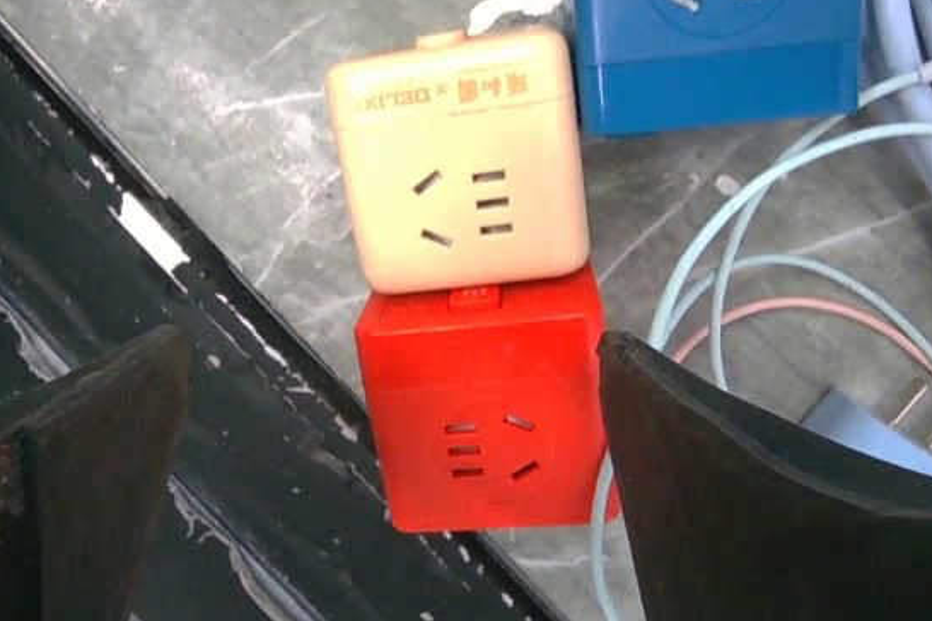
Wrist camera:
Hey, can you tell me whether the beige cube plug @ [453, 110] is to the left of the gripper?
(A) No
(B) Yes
A
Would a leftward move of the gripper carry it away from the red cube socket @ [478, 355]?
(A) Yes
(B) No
A
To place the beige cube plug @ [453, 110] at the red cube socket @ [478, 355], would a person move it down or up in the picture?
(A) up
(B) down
B
